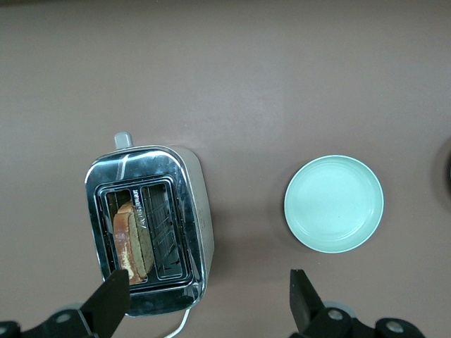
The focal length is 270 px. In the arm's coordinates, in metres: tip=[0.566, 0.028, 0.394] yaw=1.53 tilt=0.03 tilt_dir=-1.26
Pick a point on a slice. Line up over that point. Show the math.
Slice: pixel (131, 239)
Going straight down, the gripper lands at: (229, 182)
Gap right in the picture ≈ -0.123 m
Gap up in the picture ≈ -0.042 m
Picture right, in the arm's axes = (cos(yaw), sin(yaw)) = (cos(1.53), sin(1.53)) = (0.041, 0.999)
Picture up, in the arm's axes = (-sin(yaw), cos(yaw)) = (-0.999, 0.041)
Move = gap right × picture right + gap up × picture up = -0.123 × (0.041, 0.999) + (-0.042) × (-0.999, 0.041) = (0.037, -0.125) m
New position = tip + move = (0.566, 0.028) + (0.037, -0.125) = (0.603, -0.097) m
Distance to move = √(0.037² + (-0.125)²) = 0.130 m
Lined up before moving (within 0.02 m)? 0.130 ≥ 0.02, so no
